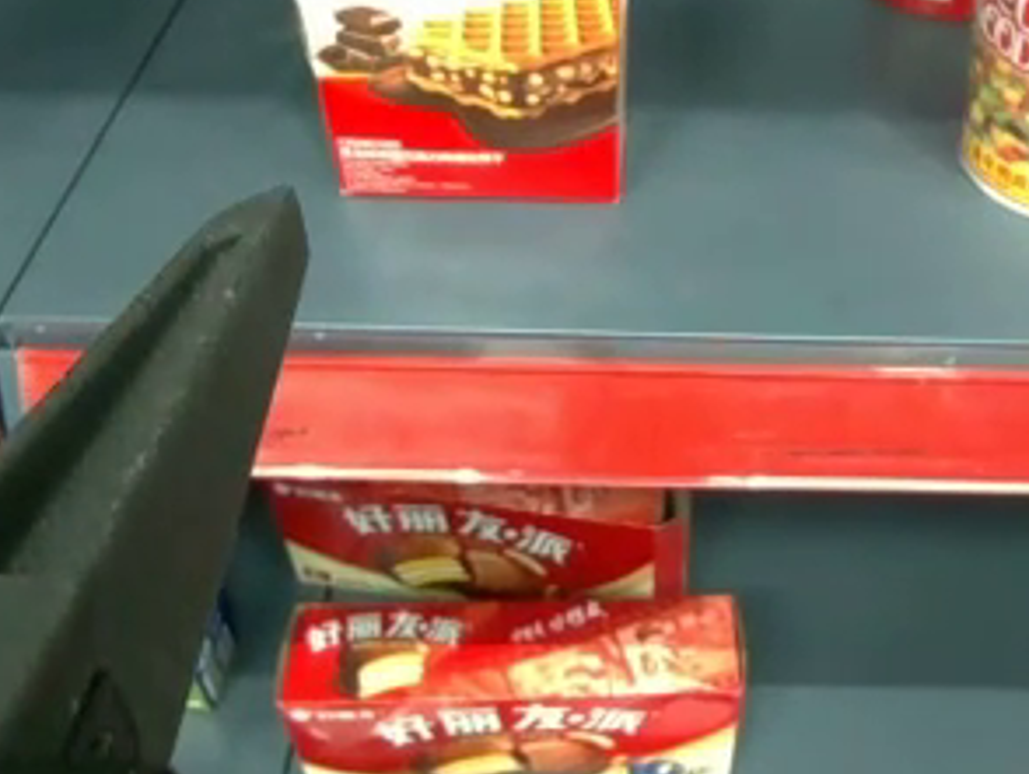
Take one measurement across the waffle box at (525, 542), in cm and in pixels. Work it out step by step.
Actual size ≈ 24.4 cm
Edge pixels: (284, 537), (682, 546)
Apparent size = √((682 - 284)² + (546 - 537)²) = 398 px
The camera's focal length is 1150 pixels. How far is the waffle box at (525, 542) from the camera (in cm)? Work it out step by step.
Depth = focal length × actual size / apparent size = 1150 × 24.4 / 398 = 70.5 cm
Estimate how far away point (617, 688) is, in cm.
59.4
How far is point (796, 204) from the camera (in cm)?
39.9
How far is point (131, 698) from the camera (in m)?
0.08
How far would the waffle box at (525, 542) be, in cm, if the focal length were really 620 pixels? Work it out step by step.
Depth = focal length × actual size / apparent size = 620 × 24.4 / 398 = 38.0 cm
